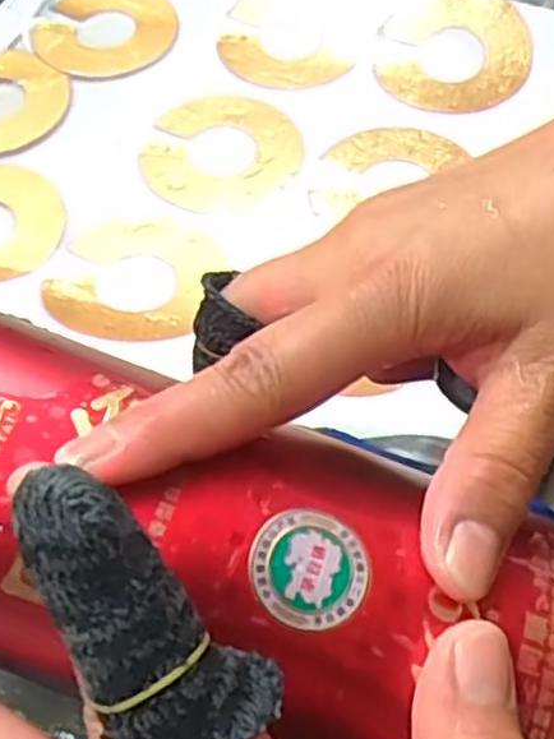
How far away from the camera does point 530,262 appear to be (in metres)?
0.191

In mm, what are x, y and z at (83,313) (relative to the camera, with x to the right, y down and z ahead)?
(-84, -25, 359)

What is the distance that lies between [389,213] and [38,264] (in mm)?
221

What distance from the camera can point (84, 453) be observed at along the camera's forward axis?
175mm

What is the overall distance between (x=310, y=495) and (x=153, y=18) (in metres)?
0.385

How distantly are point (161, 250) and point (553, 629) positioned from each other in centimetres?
25.8

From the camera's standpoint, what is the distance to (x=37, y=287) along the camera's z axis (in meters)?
0.370

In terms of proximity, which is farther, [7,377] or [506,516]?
[7,377]

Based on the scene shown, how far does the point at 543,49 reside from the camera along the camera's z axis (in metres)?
0.438

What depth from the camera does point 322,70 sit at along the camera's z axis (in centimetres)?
44.9

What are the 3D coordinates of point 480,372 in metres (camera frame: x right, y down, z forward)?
(0.050, 0.001, 0.206)

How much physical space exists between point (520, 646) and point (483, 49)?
35.5cm

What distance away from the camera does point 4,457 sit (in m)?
0.184

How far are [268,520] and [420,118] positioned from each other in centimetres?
30.5

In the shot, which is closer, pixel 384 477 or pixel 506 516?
pixel 506 516

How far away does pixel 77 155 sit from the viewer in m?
0.425

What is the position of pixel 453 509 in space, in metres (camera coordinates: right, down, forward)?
(0.039, 0.030, 0.184)

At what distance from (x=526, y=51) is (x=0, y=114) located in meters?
0.287

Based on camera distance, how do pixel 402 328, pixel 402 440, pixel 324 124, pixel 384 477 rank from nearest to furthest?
pixel 402 328
pixel 384 477
pixel 402 440
pixel 324 124

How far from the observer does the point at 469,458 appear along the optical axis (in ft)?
0.614

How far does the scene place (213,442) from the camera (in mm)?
184

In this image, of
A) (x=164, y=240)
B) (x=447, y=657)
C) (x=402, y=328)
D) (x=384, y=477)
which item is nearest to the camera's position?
(x=447, y=657)
